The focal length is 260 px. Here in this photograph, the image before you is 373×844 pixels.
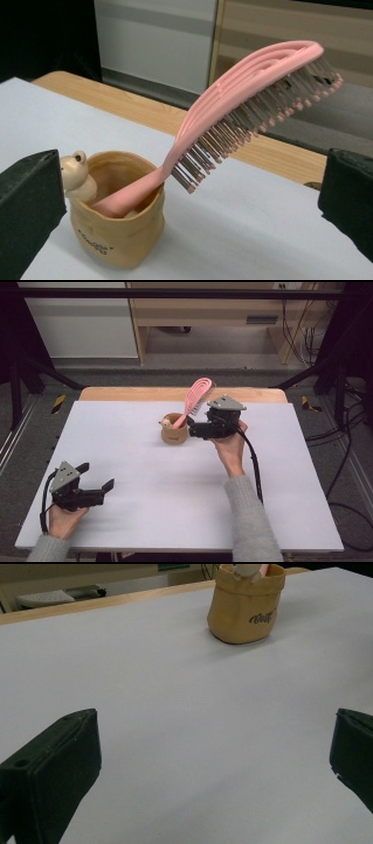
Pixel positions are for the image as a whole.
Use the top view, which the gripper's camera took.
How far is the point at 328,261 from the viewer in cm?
24.9

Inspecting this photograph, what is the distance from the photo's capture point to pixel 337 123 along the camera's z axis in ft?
5.186

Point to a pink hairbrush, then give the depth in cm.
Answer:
(250, 102), 14.6 cm

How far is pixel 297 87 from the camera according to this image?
14.0 cm

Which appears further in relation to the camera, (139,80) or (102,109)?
(139,80)

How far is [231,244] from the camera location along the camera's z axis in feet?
0.835

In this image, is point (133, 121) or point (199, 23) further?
point (199, 23)

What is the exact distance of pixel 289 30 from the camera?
47.65 inches

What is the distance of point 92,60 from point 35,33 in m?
0.316

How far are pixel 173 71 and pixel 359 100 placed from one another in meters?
1.247

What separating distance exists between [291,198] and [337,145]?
131.6cm

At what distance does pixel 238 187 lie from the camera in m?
0.311

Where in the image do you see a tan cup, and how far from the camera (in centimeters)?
[118,221], 17.8 centimeters

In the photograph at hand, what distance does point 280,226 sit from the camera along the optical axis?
0.902 feet

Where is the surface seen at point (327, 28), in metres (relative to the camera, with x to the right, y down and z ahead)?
(0.593, -0.472, 1.149)

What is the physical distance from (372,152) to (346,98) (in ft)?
1.760

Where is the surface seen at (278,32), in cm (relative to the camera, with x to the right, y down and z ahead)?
(41.6, -49.3, 122.9)

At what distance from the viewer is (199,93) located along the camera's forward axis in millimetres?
1546
